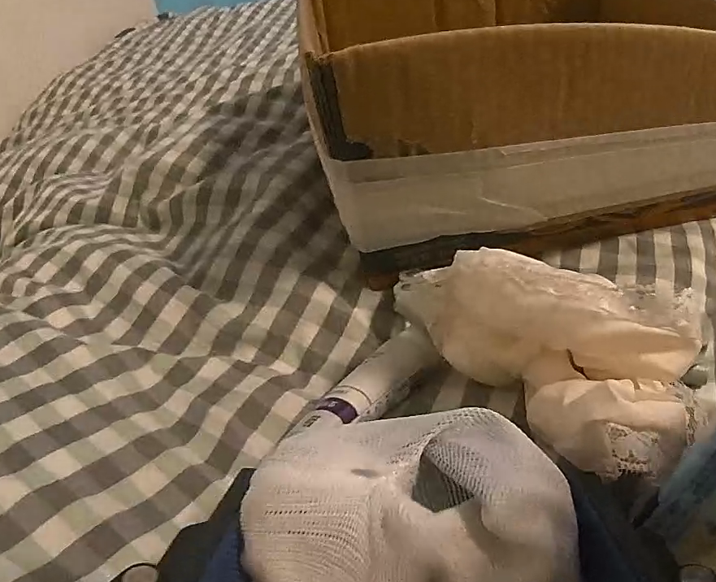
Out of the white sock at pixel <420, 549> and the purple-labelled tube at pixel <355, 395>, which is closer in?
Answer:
white sock
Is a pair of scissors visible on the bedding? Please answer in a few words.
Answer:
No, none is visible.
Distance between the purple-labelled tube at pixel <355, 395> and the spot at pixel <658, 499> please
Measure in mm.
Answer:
97
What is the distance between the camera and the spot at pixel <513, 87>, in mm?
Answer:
155
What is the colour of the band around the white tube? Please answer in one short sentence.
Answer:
The band around the tube is purple.
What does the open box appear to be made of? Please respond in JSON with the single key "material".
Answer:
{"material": "cardboard"}
